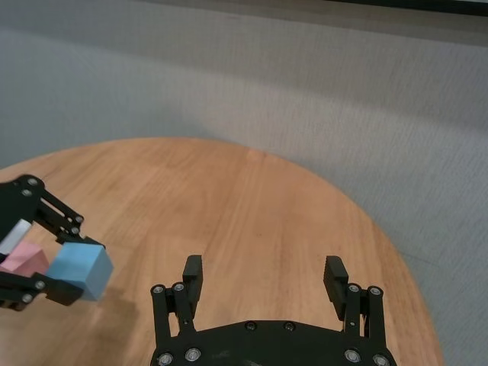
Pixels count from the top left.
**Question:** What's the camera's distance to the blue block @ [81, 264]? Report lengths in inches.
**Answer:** 8.4 inches

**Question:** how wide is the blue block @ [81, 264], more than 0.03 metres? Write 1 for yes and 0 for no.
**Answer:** 1

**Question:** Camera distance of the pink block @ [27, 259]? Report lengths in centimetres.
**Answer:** 27.9 centimetres

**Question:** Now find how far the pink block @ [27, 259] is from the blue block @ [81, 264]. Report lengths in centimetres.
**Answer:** 11.1 centimetres

